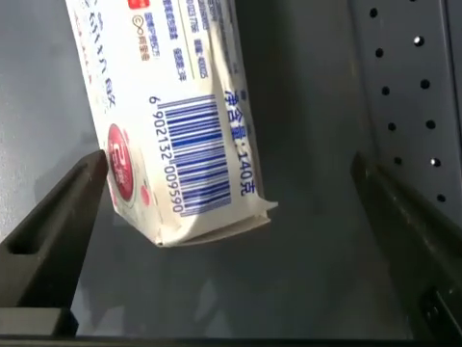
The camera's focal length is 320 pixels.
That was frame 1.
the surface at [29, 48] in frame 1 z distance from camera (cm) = 12.6
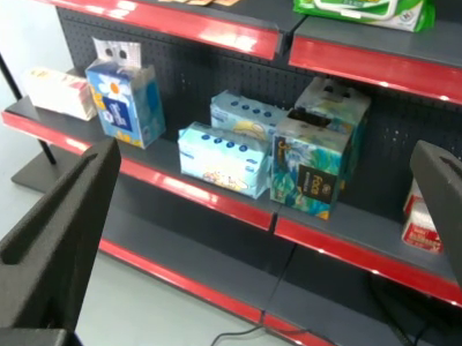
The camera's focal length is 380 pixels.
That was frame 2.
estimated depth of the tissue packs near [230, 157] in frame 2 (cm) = 78.9
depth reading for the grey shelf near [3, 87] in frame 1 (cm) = 12.2
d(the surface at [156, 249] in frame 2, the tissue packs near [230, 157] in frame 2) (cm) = 50.4
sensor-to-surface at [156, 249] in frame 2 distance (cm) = 115.4
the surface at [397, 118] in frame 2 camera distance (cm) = 82.4
